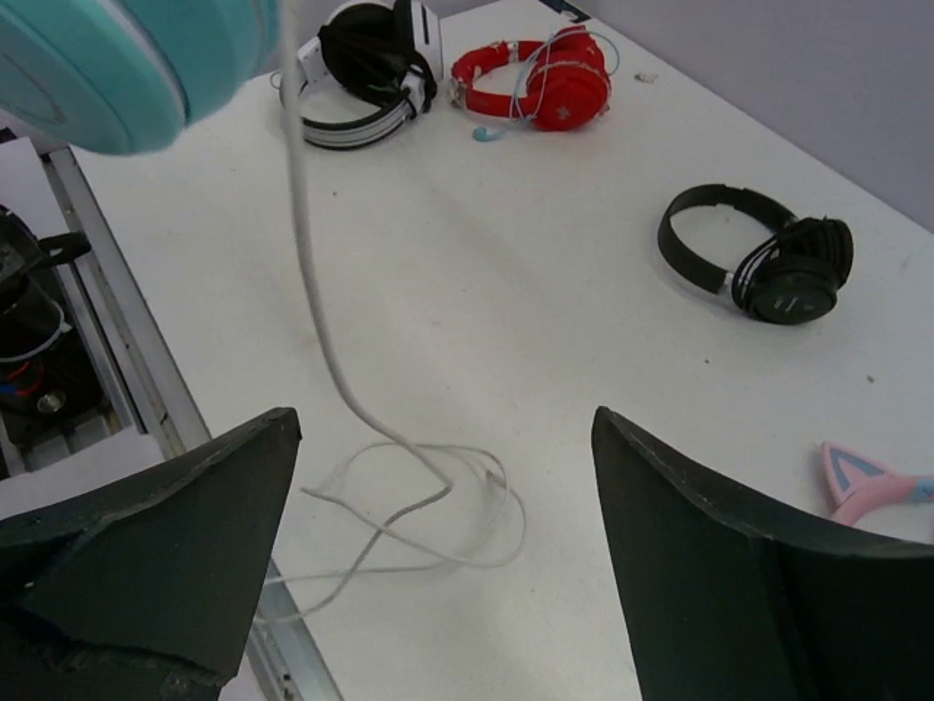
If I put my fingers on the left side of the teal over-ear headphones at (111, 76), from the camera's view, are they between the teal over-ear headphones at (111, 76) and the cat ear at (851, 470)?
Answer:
no
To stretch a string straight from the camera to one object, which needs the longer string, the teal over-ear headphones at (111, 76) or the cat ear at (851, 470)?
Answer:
the cat ear
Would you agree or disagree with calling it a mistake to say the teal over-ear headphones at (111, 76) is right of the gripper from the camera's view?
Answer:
agree
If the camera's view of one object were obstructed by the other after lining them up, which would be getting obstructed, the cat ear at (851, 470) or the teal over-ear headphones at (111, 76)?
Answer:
the cat ear
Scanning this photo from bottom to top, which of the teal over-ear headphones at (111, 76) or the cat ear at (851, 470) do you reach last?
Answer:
the teal over-ear headphones
